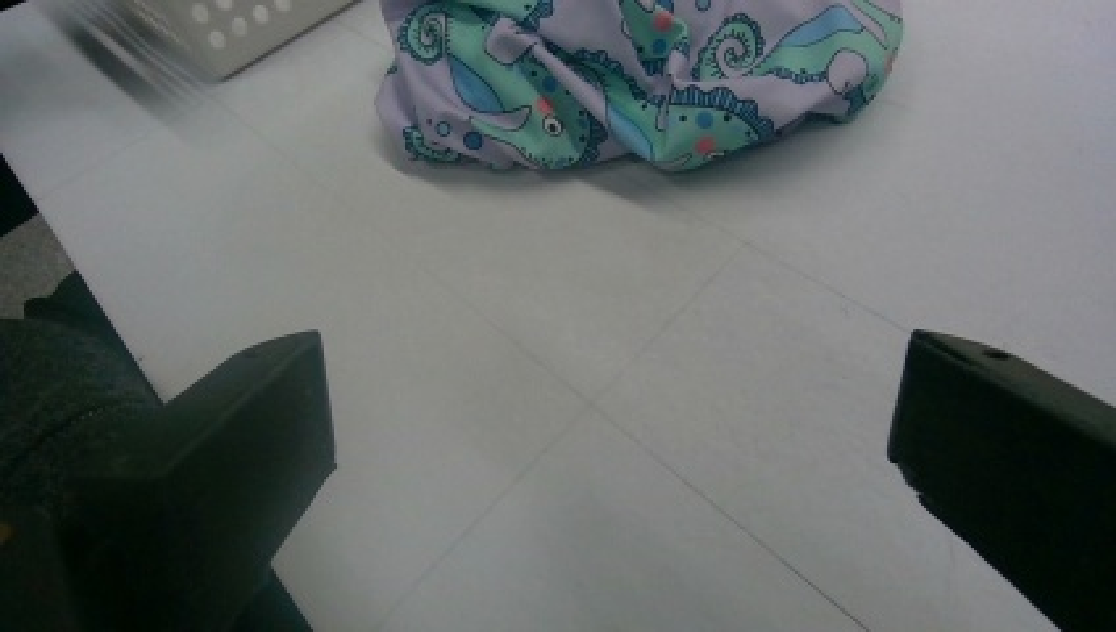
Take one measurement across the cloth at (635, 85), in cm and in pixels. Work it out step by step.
True size ≈ 22.8 cm
Edges: (382, 85), (883, 85)
Size in the image = 883 - 382 = 501 px
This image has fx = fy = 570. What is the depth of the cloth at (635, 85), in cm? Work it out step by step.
Depth = focal length · true size / size in the image = 570 · 22.8 / 501 = 25.9 cm
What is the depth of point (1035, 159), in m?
0.234
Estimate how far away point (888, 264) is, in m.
0.215
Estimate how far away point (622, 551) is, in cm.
17.2
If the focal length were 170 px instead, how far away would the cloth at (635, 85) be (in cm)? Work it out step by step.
Depth = focal length · true size / size in the image = 170 · 22.8 / 501 = 7.7 cm
